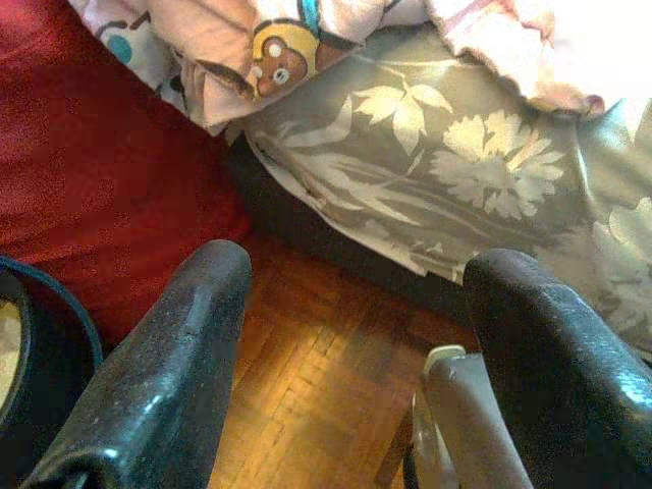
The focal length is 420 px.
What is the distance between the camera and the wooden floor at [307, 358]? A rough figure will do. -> 65cm
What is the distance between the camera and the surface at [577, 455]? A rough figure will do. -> 6cm
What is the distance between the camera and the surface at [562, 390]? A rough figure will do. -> 6cm
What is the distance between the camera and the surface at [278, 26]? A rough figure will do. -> 30cm
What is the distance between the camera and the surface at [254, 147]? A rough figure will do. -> 51cm
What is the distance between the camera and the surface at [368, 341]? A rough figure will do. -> 65cm
